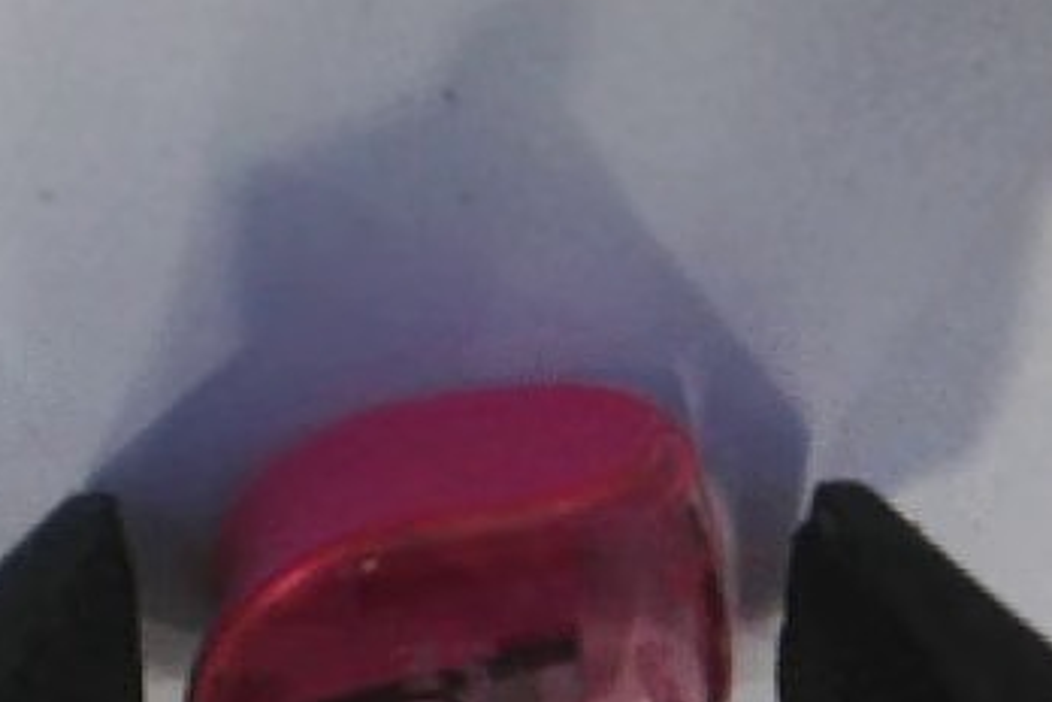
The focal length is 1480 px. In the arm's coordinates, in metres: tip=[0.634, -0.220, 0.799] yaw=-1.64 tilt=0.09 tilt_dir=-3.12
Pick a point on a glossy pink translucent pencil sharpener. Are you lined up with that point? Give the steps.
Glossy pink translucent pencil sharpener: at (467, 670)
Going straight down, the gripper lands at: (453, 532)
Gap right in the picture ~ 0.000 m
Gap up in the picture ~ -0.001 m
Picture right, in the arm's axes = (cos(yaw), sin(yaw)) = (cos(-1.64), sin(-1.64)) = (-0.069, -0.998)
Picture up, in the arm's axes = (-sin(yaw), cos(yaw)) = (0.998, -0.069)
Move = gap right * picture right + gap up * picture up = 0.000 * (-0.069, -0.998) + (-0.001) * (0.998, -0.069) = (-0.001, 0.000) m
New position = tip + move = (0.634, -0.220) + (-0.001, 0.000) = (0.633, -0.220) m
Length of the move = sqrt((-0.001)**2 + 0.000**2) = 0.001 m
Lined up (within 0.02 m)? 0.001 < 0.02, so yes
